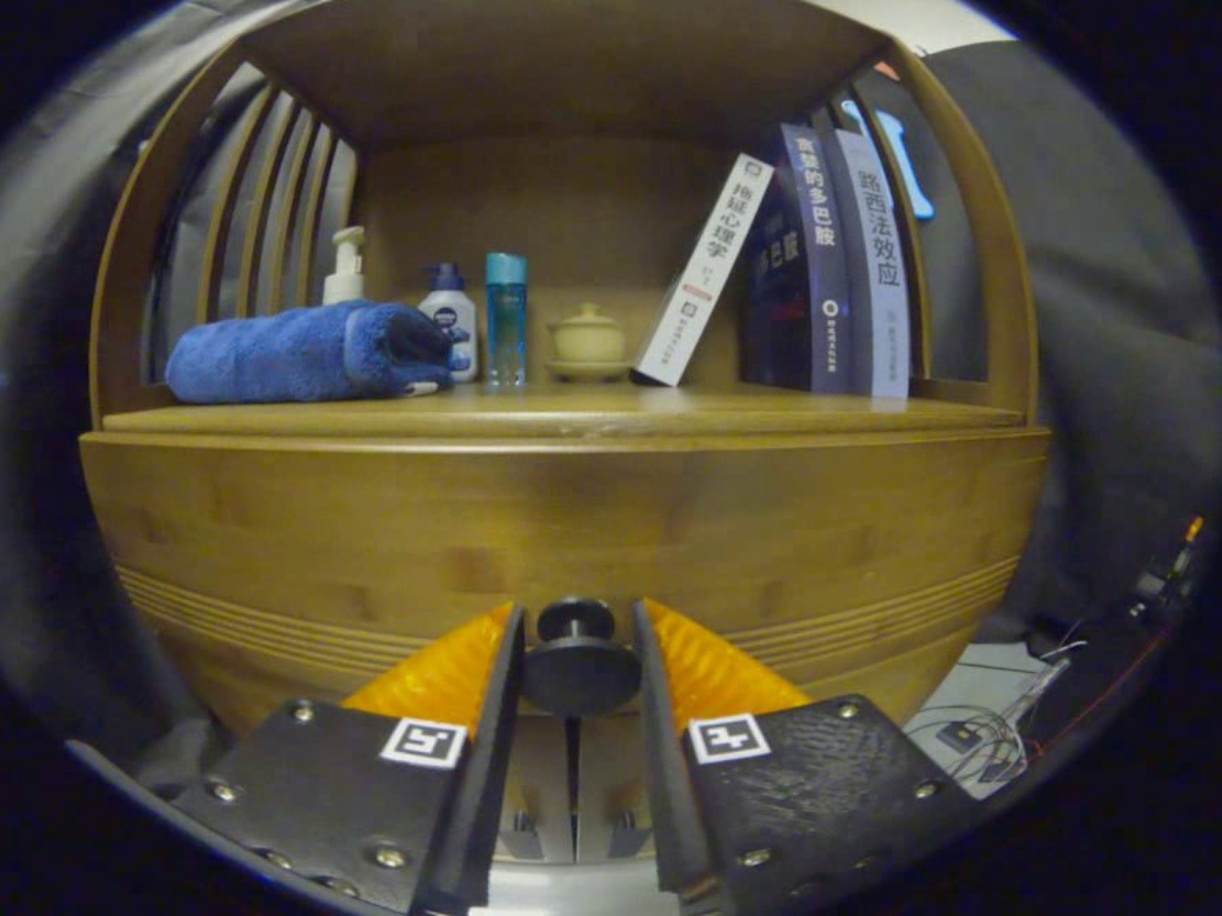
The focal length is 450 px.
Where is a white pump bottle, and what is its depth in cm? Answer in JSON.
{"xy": [345, 268], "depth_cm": 37.2}
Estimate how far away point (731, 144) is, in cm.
44.8
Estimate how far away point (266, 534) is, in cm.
15.3
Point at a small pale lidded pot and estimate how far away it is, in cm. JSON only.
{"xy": [588, 340], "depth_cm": 39.4}
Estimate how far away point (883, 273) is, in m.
0.251
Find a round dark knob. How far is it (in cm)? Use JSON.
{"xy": [575, 660], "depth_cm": 11.9}
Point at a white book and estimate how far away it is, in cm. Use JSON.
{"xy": [709, 268], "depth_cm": 32.5}
